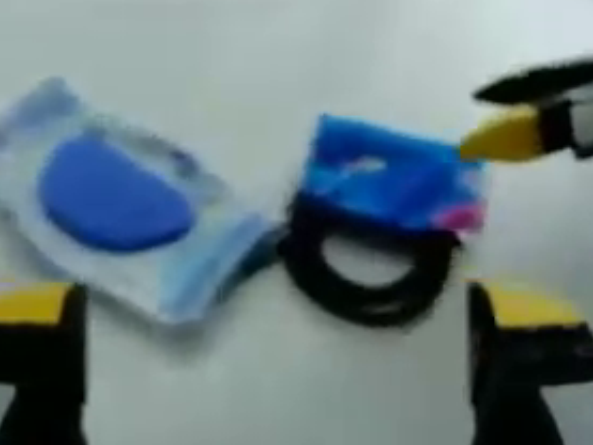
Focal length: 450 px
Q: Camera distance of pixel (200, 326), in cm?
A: I'd estimate 23.7 centimeters.
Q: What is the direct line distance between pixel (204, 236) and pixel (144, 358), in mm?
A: I get 83 millimeters.
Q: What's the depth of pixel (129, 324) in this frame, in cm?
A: Around 22.7 centimeters.
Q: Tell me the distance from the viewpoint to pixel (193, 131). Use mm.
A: It's roughly 340 millimeters from the lens.
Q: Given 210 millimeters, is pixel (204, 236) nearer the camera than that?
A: No.
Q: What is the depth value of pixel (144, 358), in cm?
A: About 21.7 centimeters from the camera.
